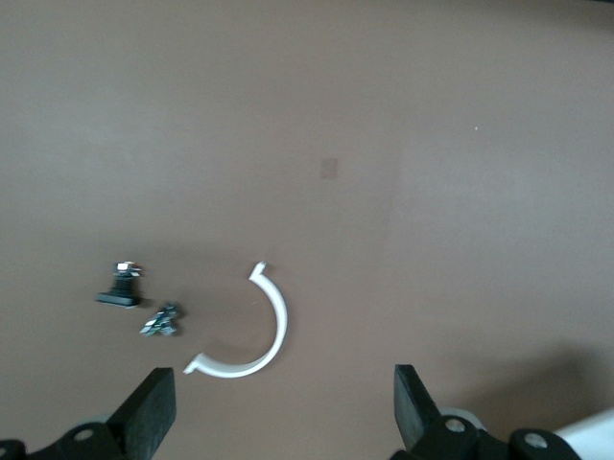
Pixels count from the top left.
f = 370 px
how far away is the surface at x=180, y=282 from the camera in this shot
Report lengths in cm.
55.1
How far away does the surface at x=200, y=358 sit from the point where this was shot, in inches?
21.6
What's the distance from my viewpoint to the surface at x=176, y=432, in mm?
566
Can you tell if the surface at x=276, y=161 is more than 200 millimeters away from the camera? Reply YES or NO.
YES
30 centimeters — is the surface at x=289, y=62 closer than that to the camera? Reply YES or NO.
NO
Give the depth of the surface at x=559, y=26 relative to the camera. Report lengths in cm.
50.6
